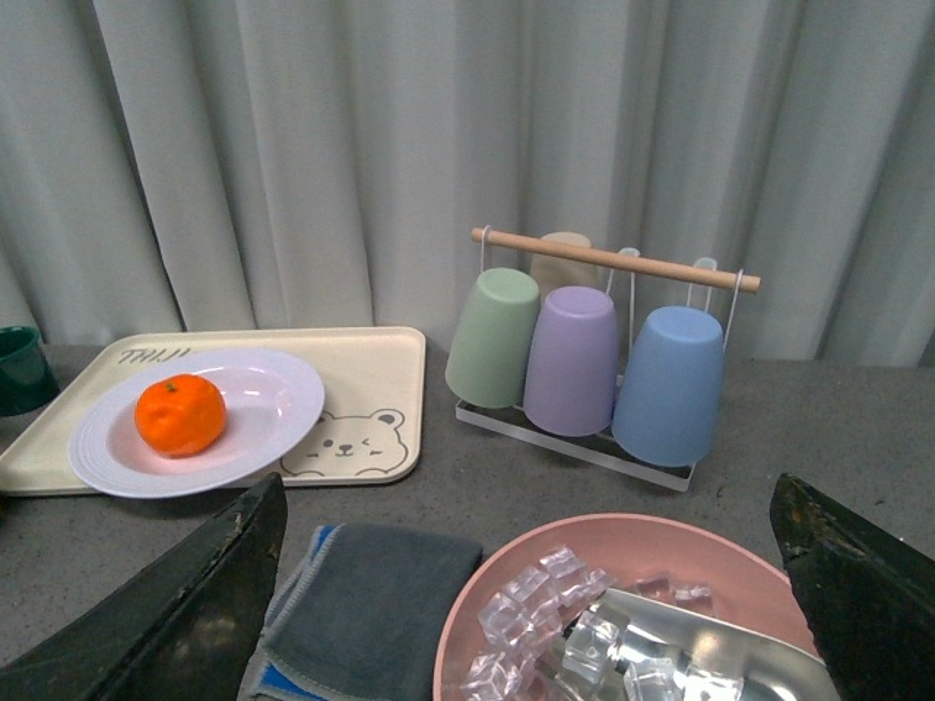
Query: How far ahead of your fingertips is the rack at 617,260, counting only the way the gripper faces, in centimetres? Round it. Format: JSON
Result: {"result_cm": 38}
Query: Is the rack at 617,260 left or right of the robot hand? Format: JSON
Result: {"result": "right"}
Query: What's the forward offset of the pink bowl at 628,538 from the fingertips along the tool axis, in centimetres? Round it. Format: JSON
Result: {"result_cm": 15}
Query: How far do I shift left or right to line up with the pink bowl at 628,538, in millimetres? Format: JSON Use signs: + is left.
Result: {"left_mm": -81}
